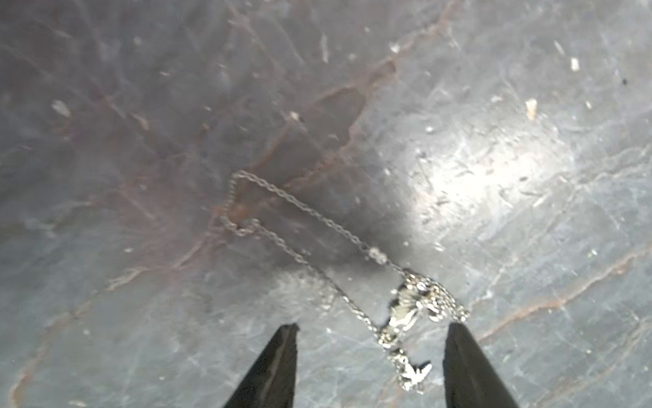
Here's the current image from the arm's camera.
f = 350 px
Depth reading at point (x=395, y=308)? Answer in cm.
13.1 cm

Camera-to-point (x=168, y=297) range? Answer in cm.
13.2 cm

Is point (x=612, y=335) more in the foreground than point (x=482, y=174)? Answer yes or no.
no

